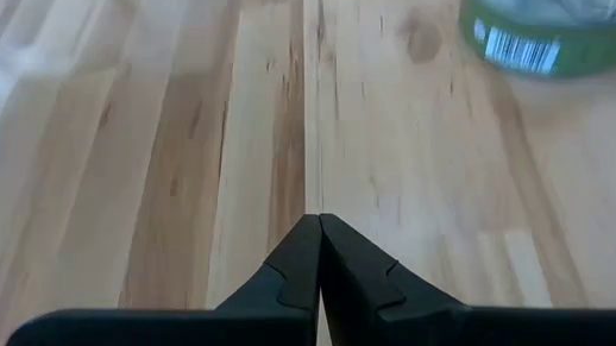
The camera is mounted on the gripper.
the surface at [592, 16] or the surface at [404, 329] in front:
The surface at [404, 329].
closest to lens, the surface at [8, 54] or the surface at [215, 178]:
The surface at [215, 178].
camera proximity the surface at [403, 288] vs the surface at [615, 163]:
The surface at [403, 288].
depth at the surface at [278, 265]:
7.2 centimetres.
